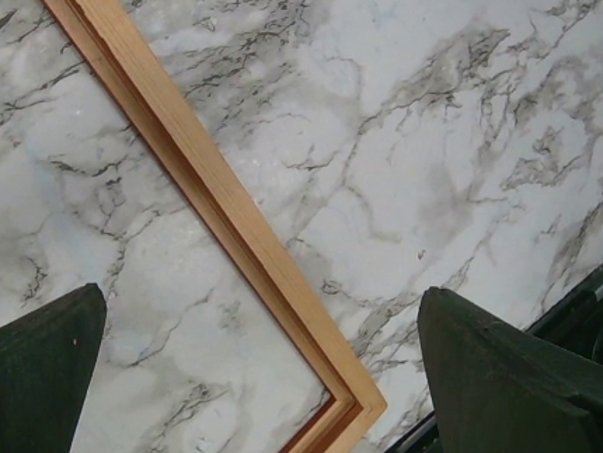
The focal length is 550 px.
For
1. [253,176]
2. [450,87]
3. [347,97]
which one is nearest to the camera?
[253,176]

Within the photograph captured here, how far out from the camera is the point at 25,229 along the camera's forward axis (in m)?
0.222

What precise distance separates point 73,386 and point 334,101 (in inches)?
8.26

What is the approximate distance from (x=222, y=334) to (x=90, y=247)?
0.262ft

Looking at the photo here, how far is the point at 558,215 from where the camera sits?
0.413m

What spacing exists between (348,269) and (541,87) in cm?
19.6

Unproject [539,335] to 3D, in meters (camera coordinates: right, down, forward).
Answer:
(0.181, 0.084, 0.421)

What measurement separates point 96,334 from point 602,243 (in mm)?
428

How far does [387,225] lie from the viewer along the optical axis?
325 millimetres

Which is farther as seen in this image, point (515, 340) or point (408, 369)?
point (408, 369)

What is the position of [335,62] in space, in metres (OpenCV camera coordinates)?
(0.018, -0.086, 0.291)

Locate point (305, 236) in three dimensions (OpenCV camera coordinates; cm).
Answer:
(0.2, 0.5, 29.5)

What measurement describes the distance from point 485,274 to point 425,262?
0.195ft

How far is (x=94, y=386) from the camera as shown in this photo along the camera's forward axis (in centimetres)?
24.6

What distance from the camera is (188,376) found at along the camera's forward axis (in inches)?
10.64

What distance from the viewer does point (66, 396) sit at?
0.401ft

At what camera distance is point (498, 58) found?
0.356 m

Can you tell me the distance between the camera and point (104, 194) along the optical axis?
0.237 metres

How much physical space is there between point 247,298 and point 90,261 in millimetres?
81

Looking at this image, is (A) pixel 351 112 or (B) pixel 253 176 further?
(A) pixel 351 112

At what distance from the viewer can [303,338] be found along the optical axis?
0.299m

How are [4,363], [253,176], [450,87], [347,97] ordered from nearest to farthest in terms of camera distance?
[4,363], [253,176], [347,97], [450,87]

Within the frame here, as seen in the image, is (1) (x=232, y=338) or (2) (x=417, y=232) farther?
(2) (x=417, y=232)
